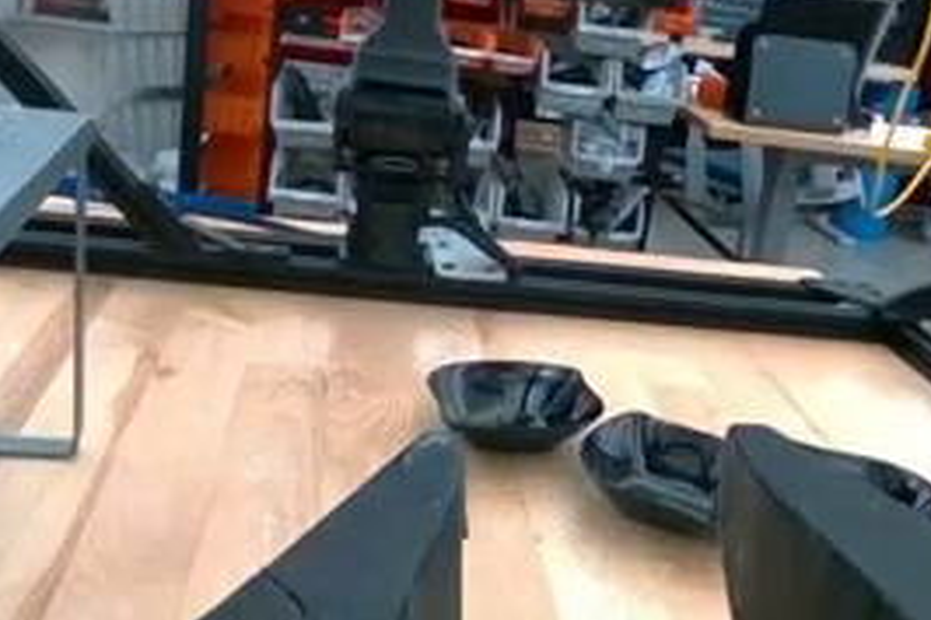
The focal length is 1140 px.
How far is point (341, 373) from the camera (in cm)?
64.6
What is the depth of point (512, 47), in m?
2.333
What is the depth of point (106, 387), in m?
0.587
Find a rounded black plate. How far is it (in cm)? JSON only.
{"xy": [519, 408], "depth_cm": 57.4}
